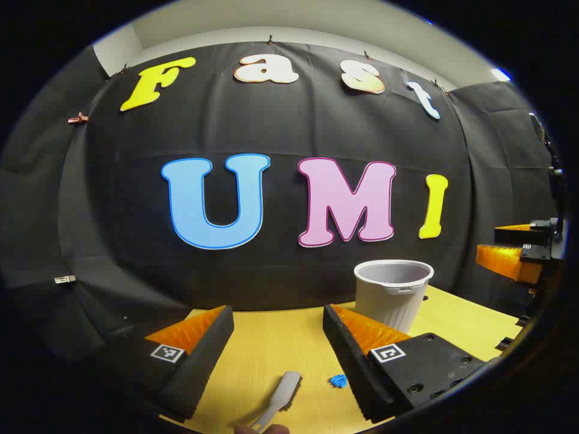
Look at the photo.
What depth does the camera see the point at (x=341, y=245) at?
=> 58.0 cm.
How far back from the lens is the point at (x=313, y=330)?
=> 48.5 cm.
What's the 3D distance the point at (x=430, y=184) to the point at (x=263, y=217)?
=> 66.3 cm.
Depth estimate for the point at (x=263, y=217), please.
=> 52.7 cm.
Can you estimate how far the point at (x=292, y=204) is from the point at (x=323, y=254)?
=> 20.0 cm.
dist the point at (x=313, y=330) to the point at (x=349, y=161)?
=> 59.2 cm.
Camera-to-point at (x=349, y=161) range?
=> 54.6 cm.
For this image, determine the depth of the point at (x=430, y=184).
=> 61.3 cm.
